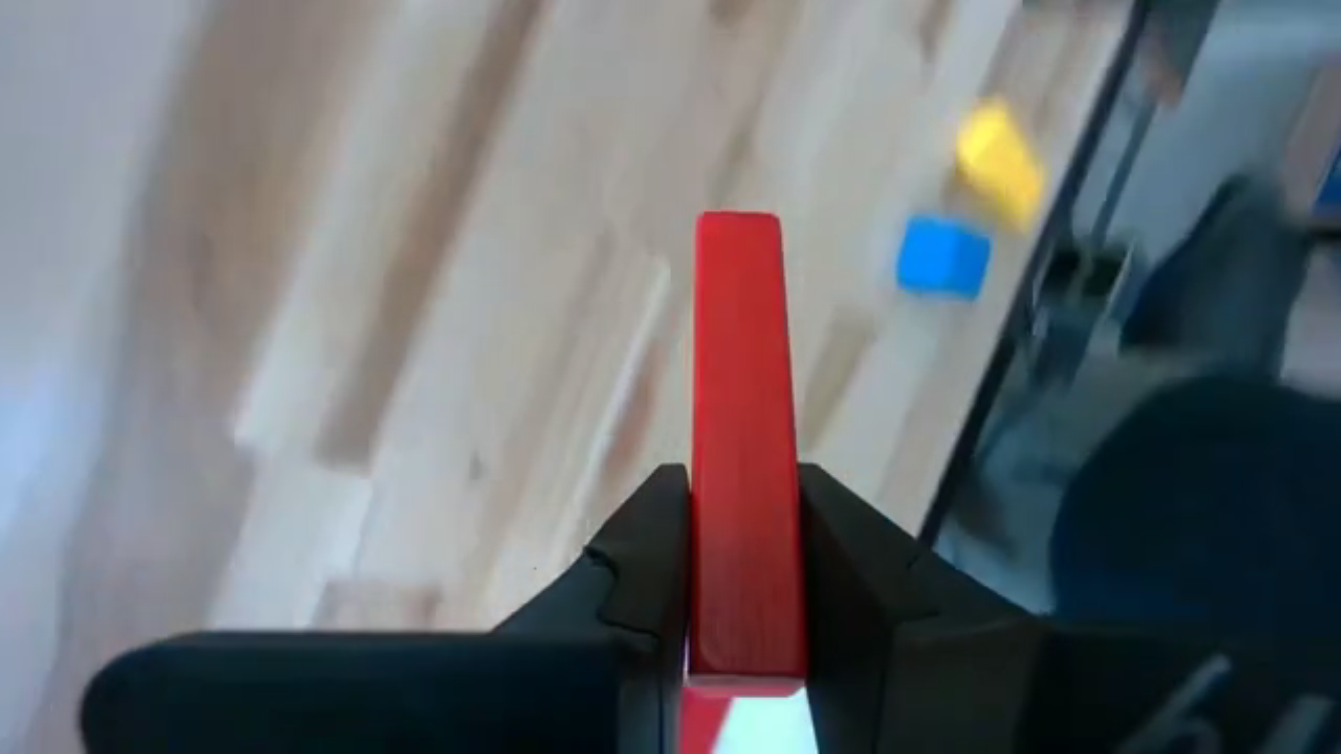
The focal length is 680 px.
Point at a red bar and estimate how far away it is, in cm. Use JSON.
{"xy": [746, 604], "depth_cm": 7.9}
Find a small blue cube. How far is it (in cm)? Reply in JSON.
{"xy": [948, 250], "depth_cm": 33.0}
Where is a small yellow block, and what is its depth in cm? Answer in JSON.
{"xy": [998, 164], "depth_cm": 35.5}
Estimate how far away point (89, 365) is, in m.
0.194
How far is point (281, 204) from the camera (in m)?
0.210
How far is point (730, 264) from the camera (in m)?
0.101
